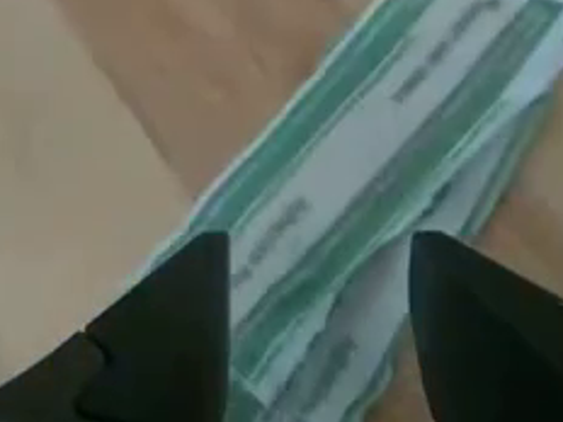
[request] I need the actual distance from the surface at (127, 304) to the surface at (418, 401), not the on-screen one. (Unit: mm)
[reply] 59 mm.
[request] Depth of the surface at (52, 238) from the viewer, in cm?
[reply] 14.6 cm.
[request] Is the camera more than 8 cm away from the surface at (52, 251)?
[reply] Yes.
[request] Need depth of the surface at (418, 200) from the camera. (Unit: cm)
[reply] 13.2 cm.
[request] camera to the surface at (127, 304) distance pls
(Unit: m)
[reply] 0.082 m.
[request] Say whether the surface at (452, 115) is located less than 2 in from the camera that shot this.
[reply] No.
